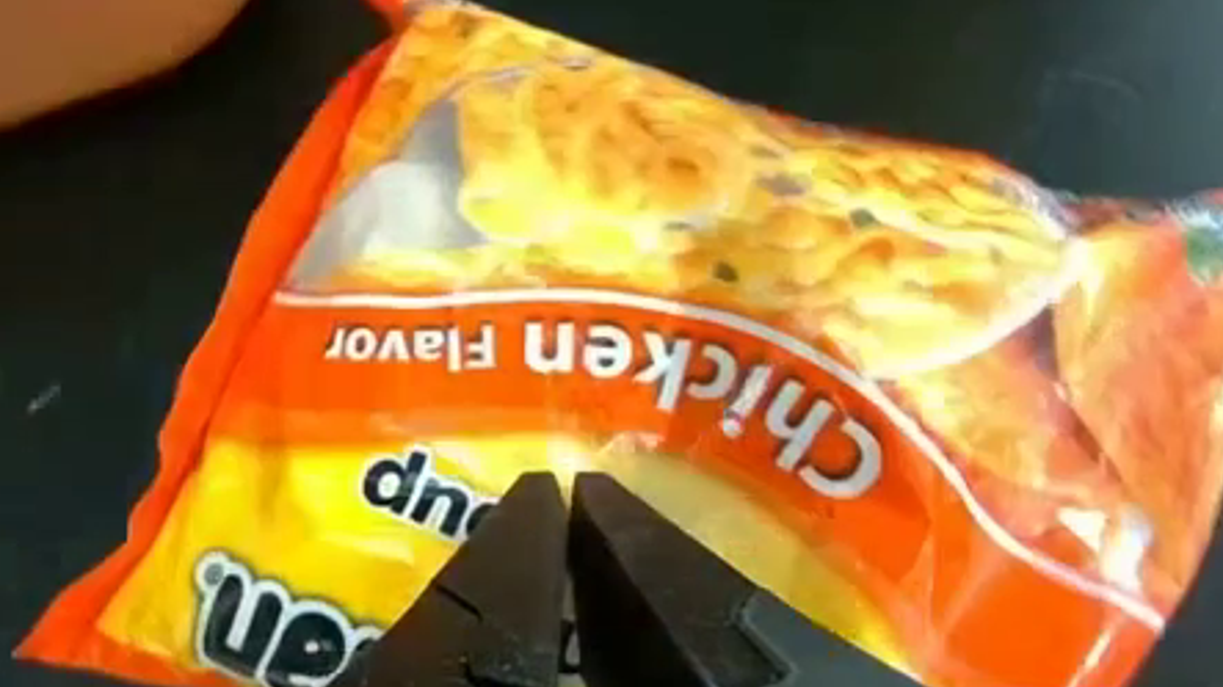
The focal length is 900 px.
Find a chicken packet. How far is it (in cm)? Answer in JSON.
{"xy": [727, 475], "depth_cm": 10.9}
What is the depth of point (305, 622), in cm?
11.2
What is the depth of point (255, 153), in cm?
15.9
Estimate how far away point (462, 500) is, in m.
0.11
